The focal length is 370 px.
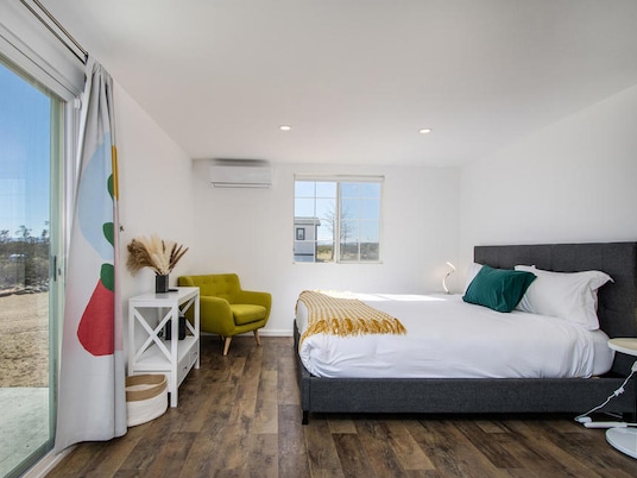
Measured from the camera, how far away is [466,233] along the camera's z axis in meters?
5.06

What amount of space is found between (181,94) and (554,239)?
11.2ft

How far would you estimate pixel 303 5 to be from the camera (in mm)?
1766

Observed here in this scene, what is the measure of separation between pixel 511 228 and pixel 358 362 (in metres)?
2.55

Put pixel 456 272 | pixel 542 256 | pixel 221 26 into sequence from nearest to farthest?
1. pixel 221 26
2. pixel 542 256
3. pixel 456 272

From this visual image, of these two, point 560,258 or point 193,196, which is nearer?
point 560,258

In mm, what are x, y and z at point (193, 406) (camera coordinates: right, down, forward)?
(-916, 1216, 2628)

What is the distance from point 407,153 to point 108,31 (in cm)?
340

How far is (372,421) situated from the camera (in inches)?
98.3

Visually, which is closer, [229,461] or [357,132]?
[229,461]

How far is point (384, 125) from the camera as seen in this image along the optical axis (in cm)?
351

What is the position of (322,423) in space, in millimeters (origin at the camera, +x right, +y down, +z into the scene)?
(24, 1230, 2439)

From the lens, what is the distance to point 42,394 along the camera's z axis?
1921 mm

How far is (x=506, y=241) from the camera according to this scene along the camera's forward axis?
13.4ft

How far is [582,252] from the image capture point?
3.00 m

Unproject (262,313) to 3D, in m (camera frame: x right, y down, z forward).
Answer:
(-0.67, 0.87, 4.27)

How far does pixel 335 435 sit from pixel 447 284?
11.3 feet

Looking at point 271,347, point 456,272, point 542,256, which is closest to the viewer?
point 542,256

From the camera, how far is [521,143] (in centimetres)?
393

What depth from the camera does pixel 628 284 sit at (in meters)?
2.63

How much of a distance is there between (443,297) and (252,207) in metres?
2.66

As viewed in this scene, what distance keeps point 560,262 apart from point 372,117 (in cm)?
202

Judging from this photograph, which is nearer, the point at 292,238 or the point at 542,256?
the point at 542,256
